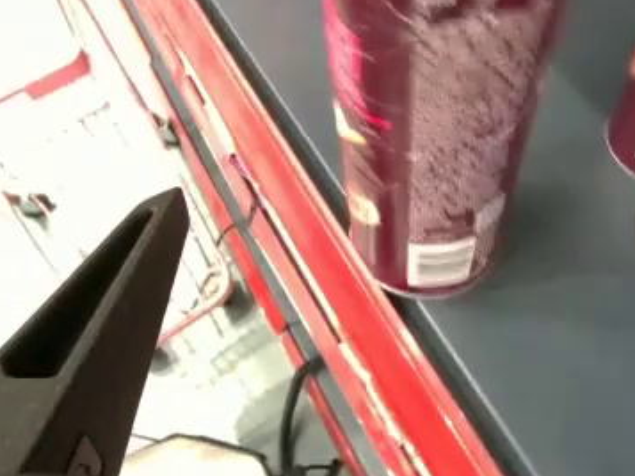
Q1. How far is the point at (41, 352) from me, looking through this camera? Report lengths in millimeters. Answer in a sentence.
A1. The distance from the camera to the point at (41, 352) is 90mm.

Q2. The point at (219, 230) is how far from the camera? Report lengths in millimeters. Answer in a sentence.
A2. In this image, the depth of the point at (219, 230) is roughly 1282mm.

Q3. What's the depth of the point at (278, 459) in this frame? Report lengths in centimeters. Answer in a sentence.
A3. From the viewpoint of this photo, the point at (278, 459) is 106.8cm away.

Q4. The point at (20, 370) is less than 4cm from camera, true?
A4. No

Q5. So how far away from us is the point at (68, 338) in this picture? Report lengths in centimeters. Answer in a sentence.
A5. The point at (68, 338) lies at roughly 9.4cm from the camera.

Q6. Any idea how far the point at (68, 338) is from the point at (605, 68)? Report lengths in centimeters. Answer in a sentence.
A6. As the crow flies, the point at (68, 338) to the point at (605, 68) is 30.1cm.

